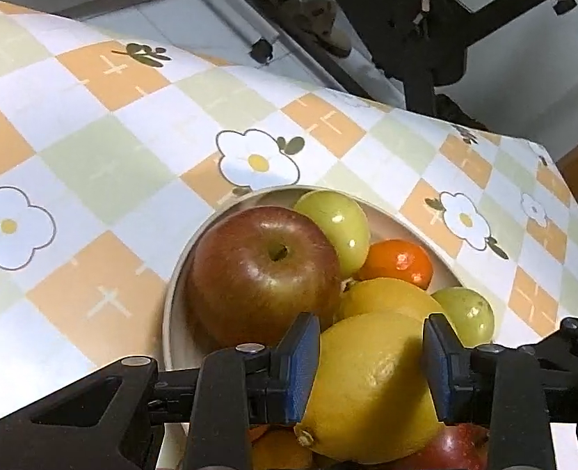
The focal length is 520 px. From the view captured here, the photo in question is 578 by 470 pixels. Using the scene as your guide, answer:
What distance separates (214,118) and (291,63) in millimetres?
1016

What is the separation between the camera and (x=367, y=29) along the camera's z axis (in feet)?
3.891

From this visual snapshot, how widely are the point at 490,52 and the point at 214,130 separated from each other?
123.1cm

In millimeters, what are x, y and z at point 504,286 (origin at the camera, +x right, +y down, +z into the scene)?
(165, 41, 377)

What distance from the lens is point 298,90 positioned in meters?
0.391

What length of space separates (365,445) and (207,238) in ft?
0.341

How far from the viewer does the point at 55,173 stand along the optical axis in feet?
0.791

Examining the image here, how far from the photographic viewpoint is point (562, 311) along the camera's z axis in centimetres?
40.2

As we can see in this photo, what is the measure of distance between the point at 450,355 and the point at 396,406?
1.49 inches

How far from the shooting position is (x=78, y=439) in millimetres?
73

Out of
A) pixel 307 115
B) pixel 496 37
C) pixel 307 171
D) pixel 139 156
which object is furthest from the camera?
pixel 496 37

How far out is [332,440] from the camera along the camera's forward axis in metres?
0.151

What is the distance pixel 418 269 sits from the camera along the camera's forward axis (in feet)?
0.929

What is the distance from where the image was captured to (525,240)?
1.417ft

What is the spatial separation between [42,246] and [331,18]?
4.185ft

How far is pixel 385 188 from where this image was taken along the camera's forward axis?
370mm

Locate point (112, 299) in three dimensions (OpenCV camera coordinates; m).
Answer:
(-0.080, 0.029, 0.224)

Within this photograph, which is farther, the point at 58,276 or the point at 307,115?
the point at 307,115

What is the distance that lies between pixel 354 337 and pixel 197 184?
157 millimetres

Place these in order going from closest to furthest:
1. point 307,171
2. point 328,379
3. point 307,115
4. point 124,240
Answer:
point 328,379 → point 124,240 → point 307,171 → point 307,115

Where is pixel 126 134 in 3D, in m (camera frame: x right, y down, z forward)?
(-0.092, -0.054, 0.278)

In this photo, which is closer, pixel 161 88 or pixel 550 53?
pixel 161 88

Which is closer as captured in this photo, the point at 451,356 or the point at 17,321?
the point at 451,356
